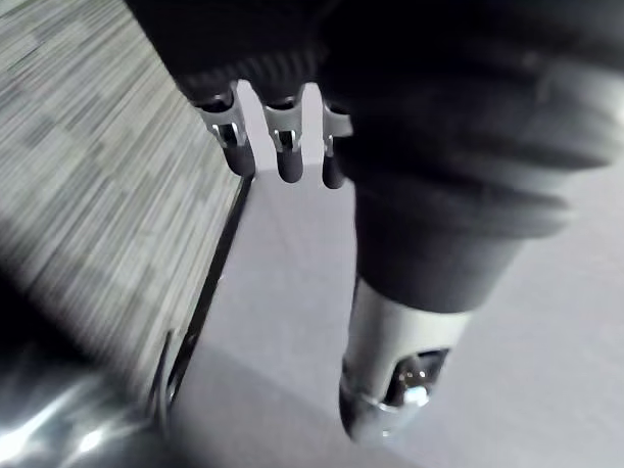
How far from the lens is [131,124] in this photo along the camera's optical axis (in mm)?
802

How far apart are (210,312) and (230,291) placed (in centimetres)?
7.4

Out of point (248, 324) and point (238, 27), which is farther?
point (248, 324)

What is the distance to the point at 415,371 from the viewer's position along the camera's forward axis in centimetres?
13.2

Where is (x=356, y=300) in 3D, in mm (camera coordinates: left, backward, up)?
(-17, -116, -26)

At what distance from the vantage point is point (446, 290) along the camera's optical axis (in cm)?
7.7

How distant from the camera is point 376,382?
0.143 m

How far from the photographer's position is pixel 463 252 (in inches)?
2.69

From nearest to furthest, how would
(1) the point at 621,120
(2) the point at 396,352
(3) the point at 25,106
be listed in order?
(1) the point at 621,120
(2) the point at 396,352
(3) the point at 25,106

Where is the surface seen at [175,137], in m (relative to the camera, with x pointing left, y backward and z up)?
(0.399, -0.929, 0.280)

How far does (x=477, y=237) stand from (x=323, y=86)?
0.150 ft

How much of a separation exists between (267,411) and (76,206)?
1.946 ft

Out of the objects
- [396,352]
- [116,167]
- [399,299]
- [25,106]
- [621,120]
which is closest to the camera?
[621,120]

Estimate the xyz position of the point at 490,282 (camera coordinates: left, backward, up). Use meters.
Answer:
(-0.046, -0.077, -0.013)

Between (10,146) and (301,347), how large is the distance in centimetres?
69.1

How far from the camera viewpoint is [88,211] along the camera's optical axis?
2.216 ft

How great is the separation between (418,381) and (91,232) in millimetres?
746

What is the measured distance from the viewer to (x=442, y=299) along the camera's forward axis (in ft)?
0.259

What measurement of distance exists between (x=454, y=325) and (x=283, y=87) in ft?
0.263

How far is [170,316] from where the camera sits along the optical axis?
809 millimetres

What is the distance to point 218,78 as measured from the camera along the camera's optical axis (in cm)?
7.8

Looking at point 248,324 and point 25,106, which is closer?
point 25,106

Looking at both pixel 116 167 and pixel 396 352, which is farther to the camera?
pixel 116 167
